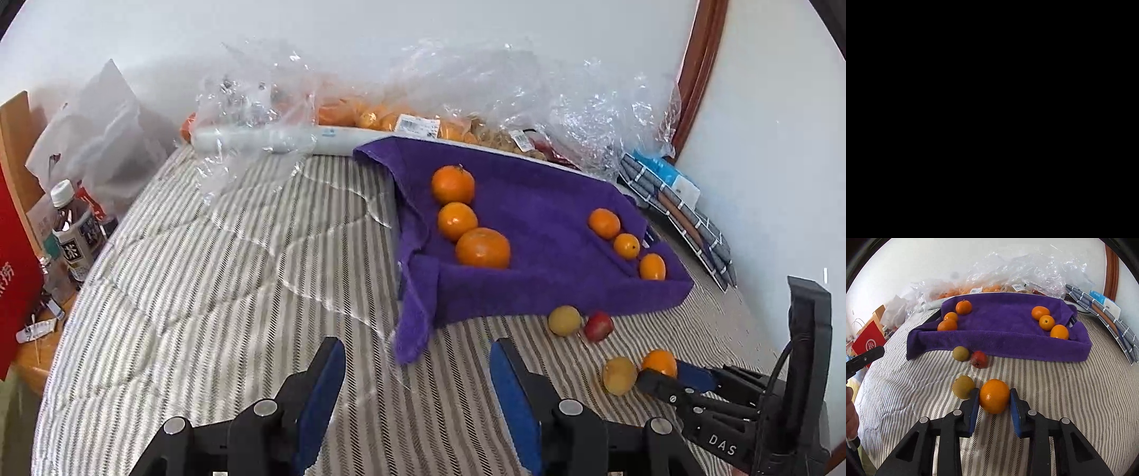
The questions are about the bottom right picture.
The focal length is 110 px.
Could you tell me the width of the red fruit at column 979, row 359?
I'd put it at 1.0 inches.
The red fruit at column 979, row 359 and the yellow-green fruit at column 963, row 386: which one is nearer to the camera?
It looks like the yellow-green fruit is nearer.
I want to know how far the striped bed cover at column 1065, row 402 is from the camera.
Roughly 4.4 inches from the viewpoint.
